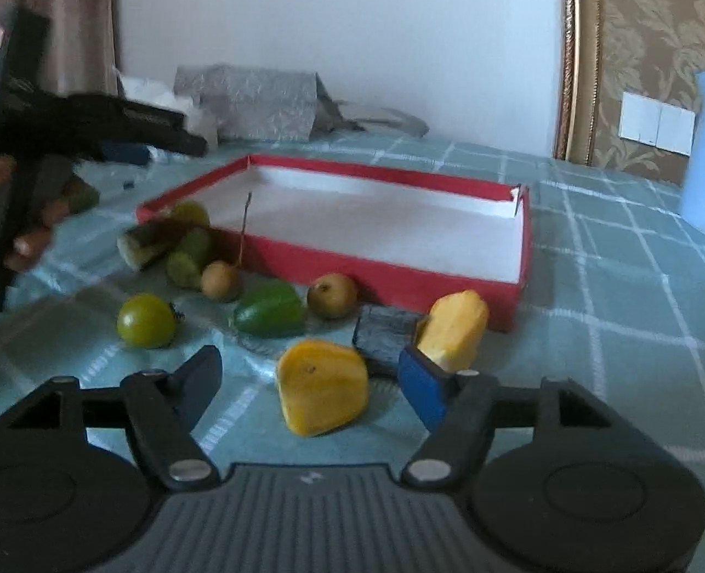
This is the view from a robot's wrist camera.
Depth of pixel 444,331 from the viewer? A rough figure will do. It's 20 cm away.
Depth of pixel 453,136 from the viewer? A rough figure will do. It's 82 cm away.
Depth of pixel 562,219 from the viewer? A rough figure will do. It's 40 cm away.
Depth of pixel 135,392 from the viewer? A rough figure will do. It's 8 cm away.
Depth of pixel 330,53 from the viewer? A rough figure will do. It's 82 cm away.
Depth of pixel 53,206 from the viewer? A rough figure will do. It's 20 cm away.
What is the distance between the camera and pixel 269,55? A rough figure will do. Approximately 86 cm.
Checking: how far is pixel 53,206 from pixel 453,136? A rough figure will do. Straight line: 79 cm.
